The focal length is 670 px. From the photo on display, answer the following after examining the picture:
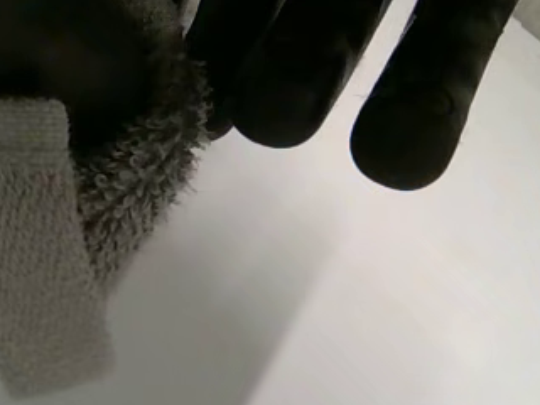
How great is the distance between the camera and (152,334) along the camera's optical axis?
174mm

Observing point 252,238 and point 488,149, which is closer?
point 252,238

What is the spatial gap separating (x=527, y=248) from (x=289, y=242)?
0.15 meters

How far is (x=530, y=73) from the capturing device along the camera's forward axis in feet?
1.88

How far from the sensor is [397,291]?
0.25 meters

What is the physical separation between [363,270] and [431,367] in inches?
1.55

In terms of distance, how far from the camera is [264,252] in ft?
0.73

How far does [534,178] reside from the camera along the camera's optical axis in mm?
406

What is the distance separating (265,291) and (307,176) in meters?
0.07

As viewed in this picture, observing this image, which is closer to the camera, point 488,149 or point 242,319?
point 242,319

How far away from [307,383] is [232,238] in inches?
2.03

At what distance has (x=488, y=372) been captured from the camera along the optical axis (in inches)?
9.81

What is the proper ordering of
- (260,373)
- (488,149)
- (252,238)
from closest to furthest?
(260,373)
(252,238)
(488,149)

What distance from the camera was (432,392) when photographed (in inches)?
8.84

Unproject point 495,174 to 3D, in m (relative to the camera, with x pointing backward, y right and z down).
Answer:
(-0.372, 0.120, -0.015)

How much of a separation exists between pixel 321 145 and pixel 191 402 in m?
0.15

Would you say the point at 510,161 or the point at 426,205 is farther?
the point at 510,161

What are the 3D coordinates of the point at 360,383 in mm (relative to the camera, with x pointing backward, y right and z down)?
(-207, 27, 55)

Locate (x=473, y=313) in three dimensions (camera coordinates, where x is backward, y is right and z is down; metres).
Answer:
(-0.270, 0.078, 0.043)

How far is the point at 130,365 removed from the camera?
0.537 feet

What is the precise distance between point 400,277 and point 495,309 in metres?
0.05

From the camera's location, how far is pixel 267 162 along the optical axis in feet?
0.84

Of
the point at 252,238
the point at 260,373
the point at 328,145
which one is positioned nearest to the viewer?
the point at 260,373
